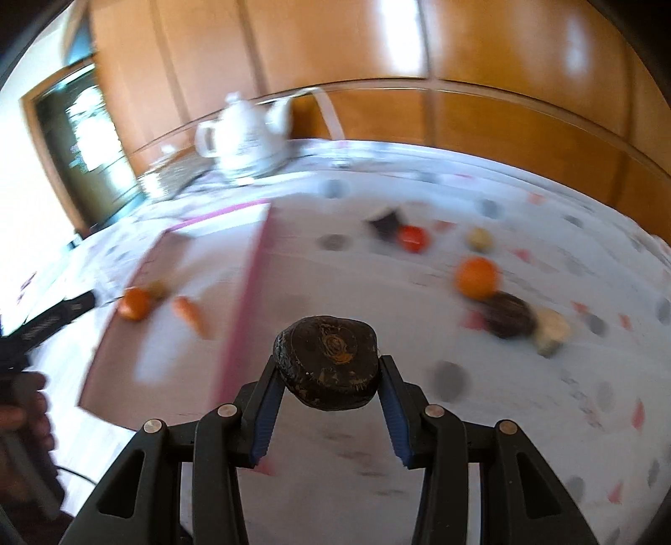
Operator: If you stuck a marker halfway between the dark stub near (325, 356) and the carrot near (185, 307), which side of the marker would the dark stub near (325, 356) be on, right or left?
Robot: right
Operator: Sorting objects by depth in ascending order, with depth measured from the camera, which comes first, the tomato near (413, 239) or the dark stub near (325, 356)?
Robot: the dark stub
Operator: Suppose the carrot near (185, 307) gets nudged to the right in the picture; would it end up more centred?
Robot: yes
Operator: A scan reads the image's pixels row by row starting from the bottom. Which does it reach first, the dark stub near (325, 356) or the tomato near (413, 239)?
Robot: the dark stub
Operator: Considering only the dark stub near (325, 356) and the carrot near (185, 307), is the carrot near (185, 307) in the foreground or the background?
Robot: the background
